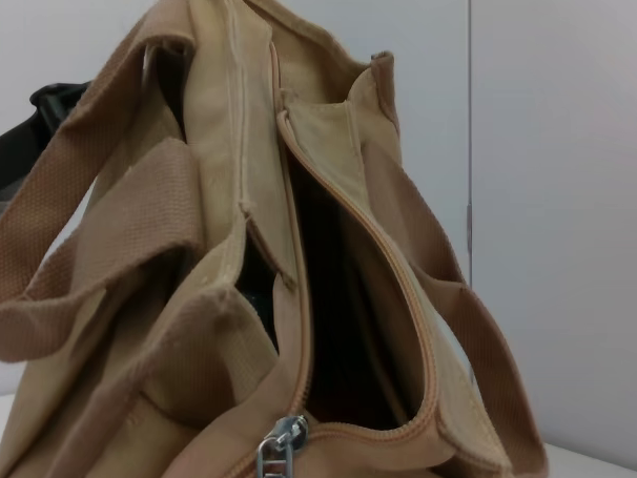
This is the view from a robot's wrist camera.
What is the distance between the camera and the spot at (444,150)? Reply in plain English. The spot at (444,150) sits 82.7 centimetres from the camera.
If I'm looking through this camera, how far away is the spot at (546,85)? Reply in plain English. The camera is separated from the spot at (546,85) by 67.5 centimetres.
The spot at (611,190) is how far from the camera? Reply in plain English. The depth of the spot at (611,190) is 62.7 centimetres.
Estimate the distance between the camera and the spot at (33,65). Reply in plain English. The spot at (33,65) has a depth from the camera of 73.9 centimetres.
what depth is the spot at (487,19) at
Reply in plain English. The spot at (487,19) is at a depth of 73.9 centimetres.
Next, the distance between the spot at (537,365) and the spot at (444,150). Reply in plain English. From the spot at (537,365) to the spot at (444,150) it is 29.2 centimetres.
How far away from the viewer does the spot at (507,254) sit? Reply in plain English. The distance from the camera to the spot at (507,254) is 74.1 centimetres.
